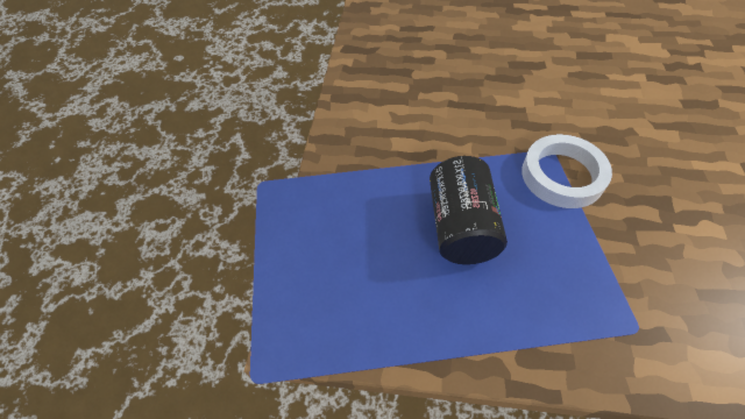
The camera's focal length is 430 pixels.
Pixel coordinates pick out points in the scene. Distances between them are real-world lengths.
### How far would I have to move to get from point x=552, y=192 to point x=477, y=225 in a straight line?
About 14.8 cm.

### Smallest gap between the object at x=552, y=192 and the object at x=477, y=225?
About 6.0 cm.

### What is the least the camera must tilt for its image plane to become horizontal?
About 35 degrees.

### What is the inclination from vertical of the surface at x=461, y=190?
About 74 degrees.

